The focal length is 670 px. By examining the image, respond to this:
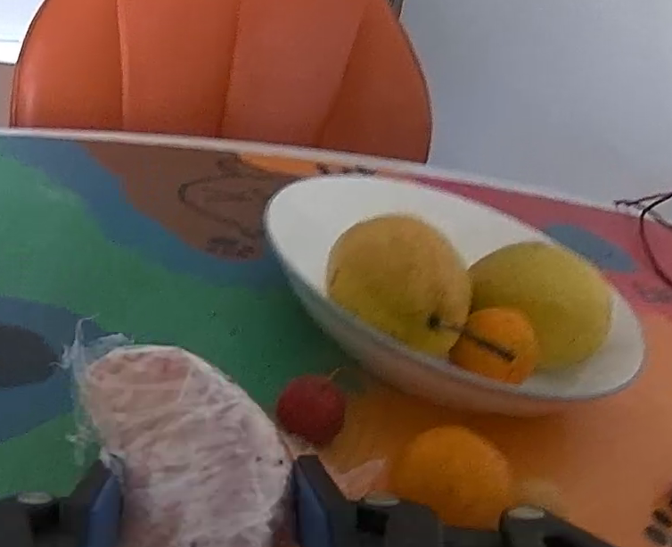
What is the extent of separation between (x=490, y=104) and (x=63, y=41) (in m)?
1.186

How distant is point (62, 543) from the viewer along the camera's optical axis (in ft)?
0.290

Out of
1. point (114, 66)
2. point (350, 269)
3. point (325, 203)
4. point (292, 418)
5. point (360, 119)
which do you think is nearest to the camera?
point (292, 418)

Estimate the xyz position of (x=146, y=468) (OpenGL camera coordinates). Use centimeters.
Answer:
(-3.8, -4.0, -12.8)

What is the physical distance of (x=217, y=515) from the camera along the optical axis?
0.121m

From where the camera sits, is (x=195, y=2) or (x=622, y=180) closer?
(x=195, y=2)

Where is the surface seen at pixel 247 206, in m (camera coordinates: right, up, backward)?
(-0.056, 0.043, -0.420)

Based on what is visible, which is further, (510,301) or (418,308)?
(510,301)

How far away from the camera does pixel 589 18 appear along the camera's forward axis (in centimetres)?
127.0

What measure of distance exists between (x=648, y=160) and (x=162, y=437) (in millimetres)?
1216

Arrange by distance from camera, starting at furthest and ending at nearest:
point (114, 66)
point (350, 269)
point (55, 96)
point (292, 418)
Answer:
point (114, 66)
point (55, 96)
point (350, 269)
point (292, 418)

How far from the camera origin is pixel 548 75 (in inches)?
54.96

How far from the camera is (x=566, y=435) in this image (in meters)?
0.294

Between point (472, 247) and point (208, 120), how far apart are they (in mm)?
457

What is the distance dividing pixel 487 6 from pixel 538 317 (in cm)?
150.4

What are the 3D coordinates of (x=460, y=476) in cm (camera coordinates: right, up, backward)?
(4.0, -6.2, -19.7)

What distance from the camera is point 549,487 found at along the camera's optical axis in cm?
22.0

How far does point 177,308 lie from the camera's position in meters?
0.297

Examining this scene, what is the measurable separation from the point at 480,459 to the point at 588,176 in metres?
1.216

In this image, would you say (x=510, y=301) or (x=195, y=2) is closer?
(x=510, y=301)

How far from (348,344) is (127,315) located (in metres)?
0.098

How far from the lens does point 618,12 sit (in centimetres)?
118.9

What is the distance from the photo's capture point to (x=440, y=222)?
40.6 cm
